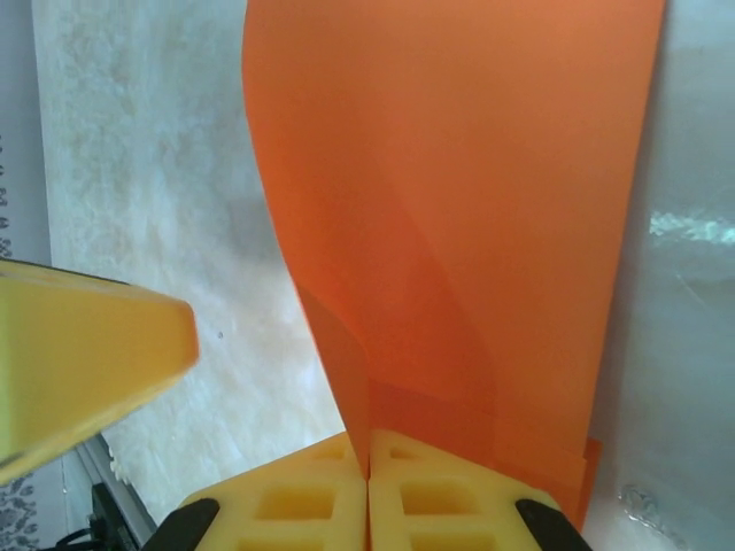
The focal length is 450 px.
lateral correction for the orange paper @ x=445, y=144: 1.9cm right
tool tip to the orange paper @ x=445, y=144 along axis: 4.6cm
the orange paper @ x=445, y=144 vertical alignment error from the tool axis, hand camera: 5.4cm up
